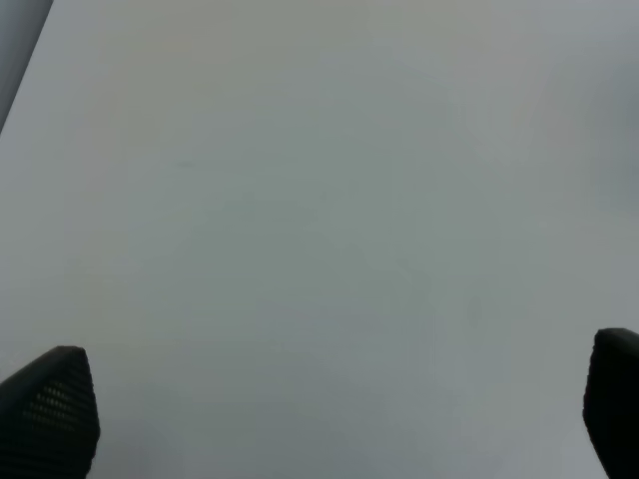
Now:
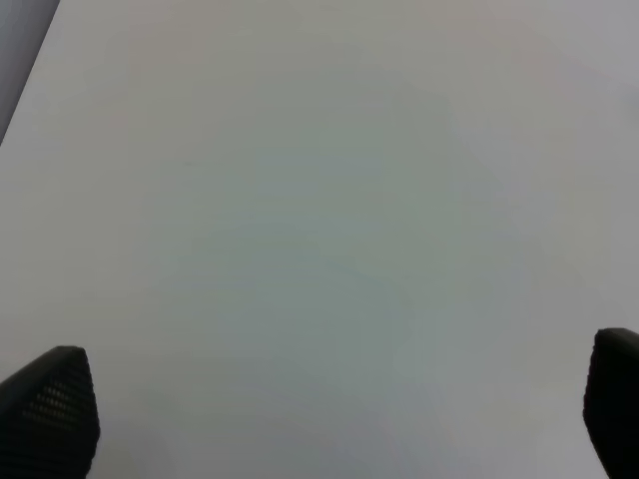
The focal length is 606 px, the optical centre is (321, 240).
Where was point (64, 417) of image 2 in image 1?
on the gripper
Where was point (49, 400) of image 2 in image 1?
on the gripper
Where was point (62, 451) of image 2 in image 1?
on the gripper
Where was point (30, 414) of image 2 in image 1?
on the gripper
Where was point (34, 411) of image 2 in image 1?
on the gripper
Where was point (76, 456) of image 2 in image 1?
on the gripper
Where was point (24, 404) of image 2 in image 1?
on the gripper
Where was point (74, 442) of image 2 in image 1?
on the gripper
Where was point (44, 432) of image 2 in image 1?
on the gripper
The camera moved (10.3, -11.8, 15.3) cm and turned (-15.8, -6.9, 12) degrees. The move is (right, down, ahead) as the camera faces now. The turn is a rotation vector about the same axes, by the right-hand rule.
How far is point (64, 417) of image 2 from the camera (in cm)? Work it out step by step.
In image 1: it moves with the camera, so can't triangulate
Estimated depth ≈ 10.8 cm
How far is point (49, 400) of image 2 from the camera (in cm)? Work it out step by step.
In image 1: it moves with the camera, so can't triangulate
Estimated depth ≈ 10.2 cm
